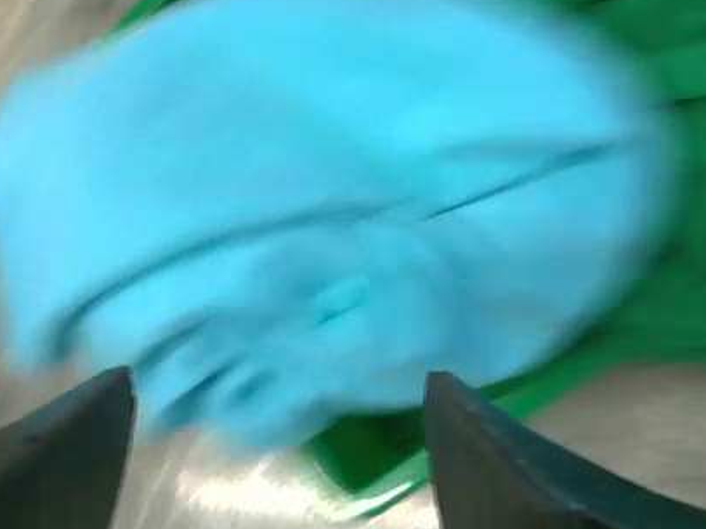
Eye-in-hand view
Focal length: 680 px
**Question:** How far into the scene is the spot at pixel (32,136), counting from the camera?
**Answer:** 0.254m.

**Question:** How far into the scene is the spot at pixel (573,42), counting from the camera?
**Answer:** 0.199m.

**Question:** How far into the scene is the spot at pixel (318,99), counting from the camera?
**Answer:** 0.226m.

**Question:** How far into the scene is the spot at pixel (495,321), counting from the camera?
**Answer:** 0.219m.

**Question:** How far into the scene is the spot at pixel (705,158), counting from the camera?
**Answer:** 0.190m.

